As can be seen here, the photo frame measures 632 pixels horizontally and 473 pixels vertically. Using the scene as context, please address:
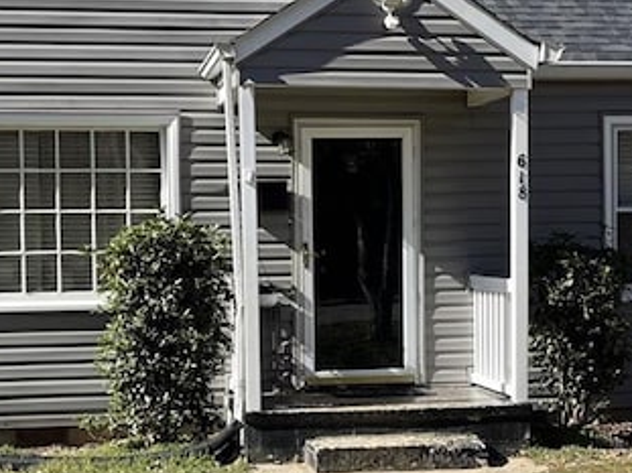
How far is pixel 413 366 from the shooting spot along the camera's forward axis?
1022 cm

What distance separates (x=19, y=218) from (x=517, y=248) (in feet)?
12.8

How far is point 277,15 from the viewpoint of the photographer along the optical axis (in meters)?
8.60

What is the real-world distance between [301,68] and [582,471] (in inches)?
135

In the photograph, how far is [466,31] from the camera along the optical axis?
889cm

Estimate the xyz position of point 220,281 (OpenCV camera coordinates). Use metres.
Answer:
(-0.71, 0.33, 9.19)

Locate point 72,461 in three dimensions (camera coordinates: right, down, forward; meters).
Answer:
(-1.70, 1.57, 8.67)

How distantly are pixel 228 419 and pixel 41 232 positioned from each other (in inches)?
82.6

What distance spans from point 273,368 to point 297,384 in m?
0.33

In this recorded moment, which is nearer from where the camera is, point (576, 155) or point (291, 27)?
point (291, 27)

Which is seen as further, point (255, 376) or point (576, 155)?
point (576, 155)

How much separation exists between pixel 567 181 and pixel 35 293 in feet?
14.6

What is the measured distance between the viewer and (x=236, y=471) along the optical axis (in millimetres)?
8451

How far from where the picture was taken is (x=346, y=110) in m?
9.97

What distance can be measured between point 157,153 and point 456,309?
277cm

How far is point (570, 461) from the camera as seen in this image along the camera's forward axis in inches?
354

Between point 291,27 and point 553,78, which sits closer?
point 291,27

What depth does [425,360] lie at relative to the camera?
33.6 ft

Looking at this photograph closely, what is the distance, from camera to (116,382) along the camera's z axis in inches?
358

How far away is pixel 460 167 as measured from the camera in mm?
10160

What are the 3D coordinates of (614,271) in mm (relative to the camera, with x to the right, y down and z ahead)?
(2276, 261, 9454)
